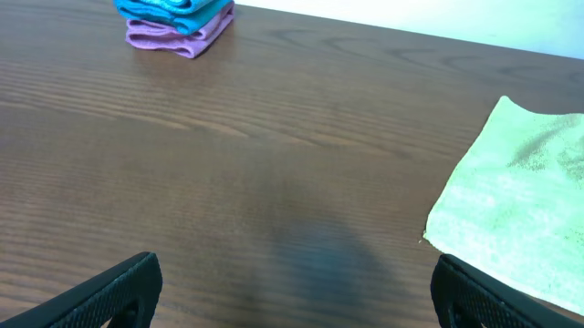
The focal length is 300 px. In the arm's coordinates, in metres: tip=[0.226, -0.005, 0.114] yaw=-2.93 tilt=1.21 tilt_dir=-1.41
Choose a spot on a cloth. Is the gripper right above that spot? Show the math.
Cloth: pixel (505, 218)
Spot straight below the gripper: below the image
Offset right in the image ≈ 0.228 m
Offset up in the image ≈ 0.119 m
Image right, in the arm's axes = (cos(yaw), sin(yaw)) = (cos(-2.93), sin(-2.93)) = (-0.978, -0.210)
Image up, in the arm's axes = (-sin(yaw), cos(yaw)) = (0.210, -0.978)
Move = offset right × image right + offset up × image up = 0.228 × (-0.978, -0.210) + 0.119 × (0.210, -0.978) = (-0.198, -0.164) m
New position = tip + move = (0.226, -0.005) + (-0.198, -0.164) = (0.028, -0.169) m
Length of the move = √((-0.198)² + (-0.164)²) = 0.257 m
Lined up (within 0.02 m)? 0.257 ≥ 0.02, so no
